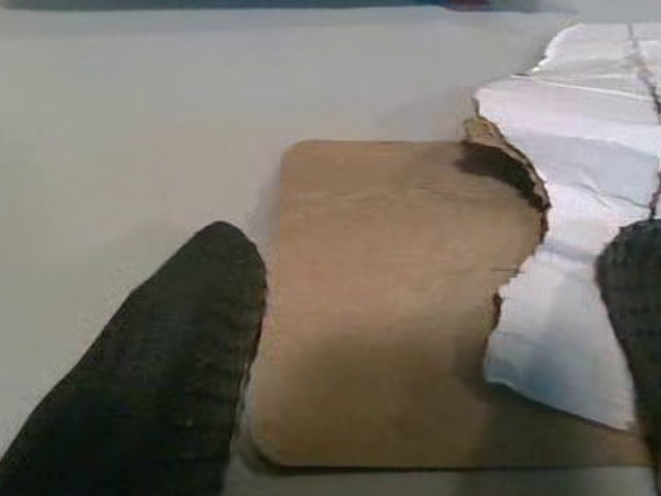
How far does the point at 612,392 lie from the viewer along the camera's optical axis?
0.089m

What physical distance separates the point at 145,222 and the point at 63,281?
0.055 feet

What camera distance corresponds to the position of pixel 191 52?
0.499 feet

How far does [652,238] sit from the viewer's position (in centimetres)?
8.9

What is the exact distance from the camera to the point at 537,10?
16.4 cm

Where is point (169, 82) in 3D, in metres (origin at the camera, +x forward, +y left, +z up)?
(0.145, 0.036, 0.037)

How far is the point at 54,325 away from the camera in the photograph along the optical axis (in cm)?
10.4

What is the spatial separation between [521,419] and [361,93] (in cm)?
8.1

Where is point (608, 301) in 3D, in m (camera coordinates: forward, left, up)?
(0.096, -0.043, -0.008)

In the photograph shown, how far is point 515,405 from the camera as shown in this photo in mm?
91

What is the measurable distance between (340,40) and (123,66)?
5.1 cm

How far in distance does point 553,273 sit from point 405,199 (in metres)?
0.031

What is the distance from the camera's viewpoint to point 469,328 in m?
0.098

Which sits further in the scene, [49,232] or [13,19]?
[13,19]

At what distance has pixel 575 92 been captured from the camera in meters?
0.122

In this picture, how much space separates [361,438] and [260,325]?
2.3 cm

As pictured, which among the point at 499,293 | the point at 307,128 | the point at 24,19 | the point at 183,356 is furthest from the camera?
the point at 24,19

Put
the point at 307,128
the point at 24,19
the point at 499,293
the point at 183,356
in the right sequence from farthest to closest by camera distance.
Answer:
the point at 24,19 > the point at 307,128 > the point at 499,293 > the point at 183,356

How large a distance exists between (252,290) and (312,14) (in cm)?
9.3

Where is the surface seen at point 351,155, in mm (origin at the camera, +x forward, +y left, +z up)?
(127, -4, 19)

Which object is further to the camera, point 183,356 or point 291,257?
point 291,257

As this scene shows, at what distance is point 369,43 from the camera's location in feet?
0.504

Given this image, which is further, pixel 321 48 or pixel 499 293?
pixel 321 48
